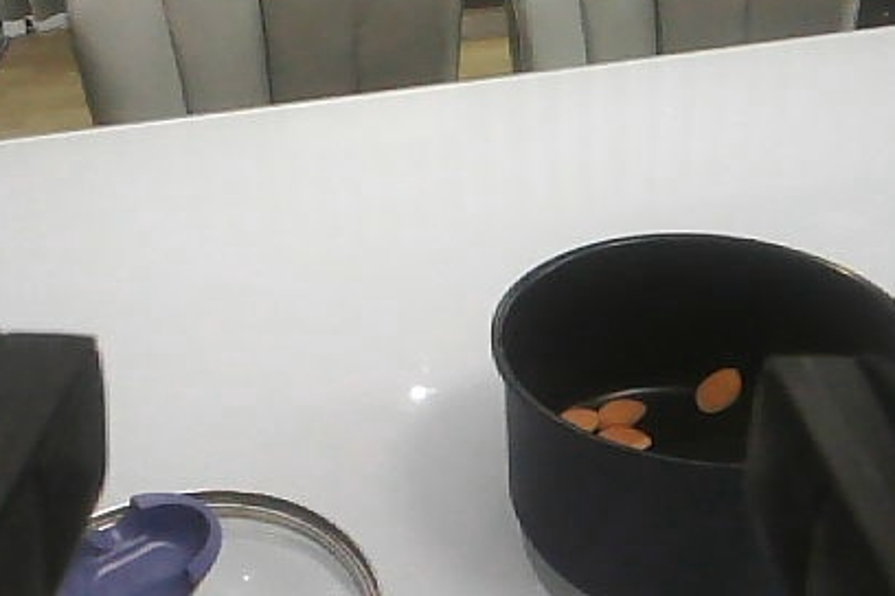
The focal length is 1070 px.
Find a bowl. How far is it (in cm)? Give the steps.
Pixel: (639, 316)
Edge pixels: (574, 583), (773, 243)
Size in the image = sqrt((773 - 574)**2 + (583 - 243)**2) = 394 px
Actual size ~ 17.5 cm
Depth = focal length * actual size / size in the image = 1070 * 17.5 / 394 = 47.5 cm
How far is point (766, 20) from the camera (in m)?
1.461
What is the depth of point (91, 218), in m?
0.773
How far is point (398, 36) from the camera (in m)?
1.393
